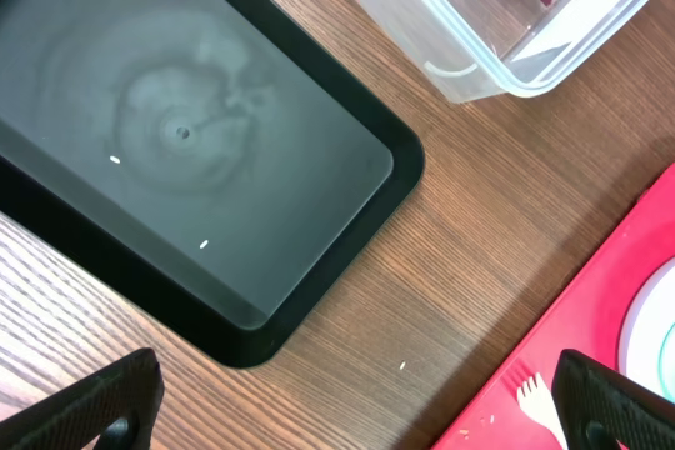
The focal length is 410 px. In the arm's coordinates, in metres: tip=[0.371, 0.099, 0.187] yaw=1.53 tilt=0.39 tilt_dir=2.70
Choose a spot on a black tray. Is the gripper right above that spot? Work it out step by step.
Black tray: pixel (273, 214)
Where the gripper would land: (315, 245)
Gap right in the image ≈ -0.029 m
Gap up in the image ≈ 0.023 m
Image right, in the arm's axes = (cos(yaw), sin(yaw)) = (cos(1.53), sin(1.53)) = (0.041, 0.999)
Image up, in the arm's axes = (-sin(yaw), cos(yaw)) = (-0.999, 0.041)
Move = gap right * image right + gap up * image up = -0.029 * (0.041, 0.999) + 0.023 * (-0.999, 0.041) = (-0.024, -0.028) m
Target = tip + move = (0.371, 0.099) + (-0.024, -0.028) = (0.347, 0.071) m
Length of the move = sqrt((-0.024)^2 + (-0.028)^2) = 0.037 m
Lined up (within 0.02 m)? 0.037 >= 0.02, so no
